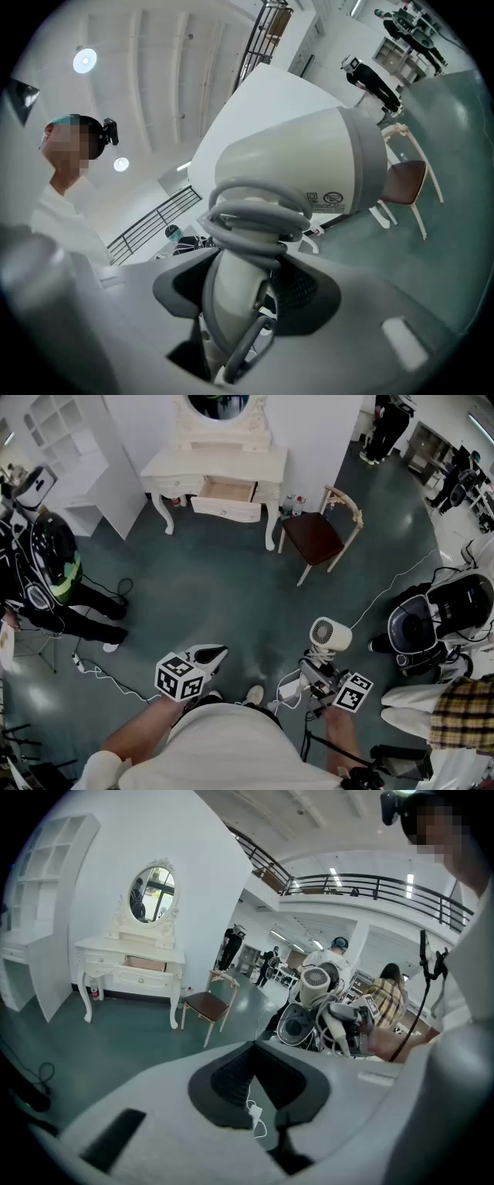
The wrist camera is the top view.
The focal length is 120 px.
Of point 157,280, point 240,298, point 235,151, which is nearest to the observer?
point 157,280

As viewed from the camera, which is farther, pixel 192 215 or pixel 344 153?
pixel 192 215

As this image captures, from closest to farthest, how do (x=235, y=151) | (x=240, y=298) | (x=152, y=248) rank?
(x=240, y=298)
(x=235, y=151)
(x=152, y=248)

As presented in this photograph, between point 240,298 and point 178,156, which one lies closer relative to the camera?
point 240,298

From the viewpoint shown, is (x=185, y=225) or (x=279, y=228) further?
(x=185, y=225)

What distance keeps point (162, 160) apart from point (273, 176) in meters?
5.775

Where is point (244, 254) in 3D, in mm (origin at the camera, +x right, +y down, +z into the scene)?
(-1, 46, 83)

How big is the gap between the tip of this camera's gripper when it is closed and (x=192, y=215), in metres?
4.323

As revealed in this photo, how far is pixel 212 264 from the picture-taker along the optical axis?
0.086m

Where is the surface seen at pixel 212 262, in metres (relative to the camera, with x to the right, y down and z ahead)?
(-0.028, 0.058, 0.087)

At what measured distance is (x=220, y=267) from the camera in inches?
3.24

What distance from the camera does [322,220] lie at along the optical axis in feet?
5.370

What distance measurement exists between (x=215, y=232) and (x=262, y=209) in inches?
1.65

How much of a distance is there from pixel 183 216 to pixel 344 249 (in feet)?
14.471

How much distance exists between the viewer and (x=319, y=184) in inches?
3.06

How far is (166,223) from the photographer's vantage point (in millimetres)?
3630

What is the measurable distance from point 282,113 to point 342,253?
5.985 ft

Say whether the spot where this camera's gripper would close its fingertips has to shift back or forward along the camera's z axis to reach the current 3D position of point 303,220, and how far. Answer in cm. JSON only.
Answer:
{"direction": "back", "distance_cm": 2.2}

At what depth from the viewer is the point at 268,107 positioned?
1.162 metres

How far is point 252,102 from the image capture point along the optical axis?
1.225 metres

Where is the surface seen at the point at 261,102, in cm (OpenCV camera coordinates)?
(18.8, -107.8, 116.3)

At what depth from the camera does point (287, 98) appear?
0.996m

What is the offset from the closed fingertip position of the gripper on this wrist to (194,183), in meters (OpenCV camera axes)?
(-1.770, -0.394, 3.655)

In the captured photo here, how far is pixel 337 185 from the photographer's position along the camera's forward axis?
71 mm

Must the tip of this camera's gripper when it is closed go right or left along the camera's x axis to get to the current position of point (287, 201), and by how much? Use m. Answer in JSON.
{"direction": "right", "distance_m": 0.039}

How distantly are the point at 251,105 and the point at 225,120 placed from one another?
532 millimetres
